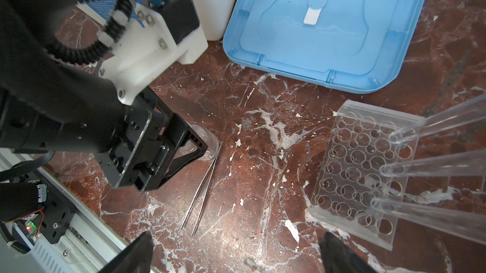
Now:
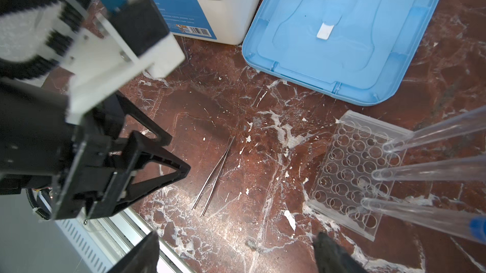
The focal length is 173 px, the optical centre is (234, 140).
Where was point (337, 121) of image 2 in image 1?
[334, 113]
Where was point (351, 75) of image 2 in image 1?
[346, 61]
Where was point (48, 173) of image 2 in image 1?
moved
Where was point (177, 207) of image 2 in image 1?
[165, 226]
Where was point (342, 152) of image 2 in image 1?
[344, 149]
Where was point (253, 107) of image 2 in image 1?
[241, 107]
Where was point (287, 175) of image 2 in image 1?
[284, 179]
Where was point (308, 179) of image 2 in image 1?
[308, 182]
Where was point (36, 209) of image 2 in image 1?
[11, 243]
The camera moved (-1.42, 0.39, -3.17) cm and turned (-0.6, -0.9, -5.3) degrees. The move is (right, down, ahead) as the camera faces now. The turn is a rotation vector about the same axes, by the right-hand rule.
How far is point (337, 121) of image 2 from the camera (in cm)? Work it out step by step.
In image 1: (334, 113)
Lens distortion: small
With the camera's turn undone = (334, 113) rotated by (0.6, 0.9, 5.3) degrees = (340, 120)
Shift in x = 340 - 337 = 3 px, too small to triangulate
Depth by eye: about 26.5 cm
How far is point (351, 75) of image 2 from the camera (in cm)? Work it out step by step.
In image 1: (346, 61)
Lens distortion: small
With the camera's turn undone = (346, 61) rotated by (0.6, 0.9, 5.3) degrees = (357, 69)
Shift in x = 357 - 351 = 6 px, too small to triangulate
Depth by eye: about 26.6 cm
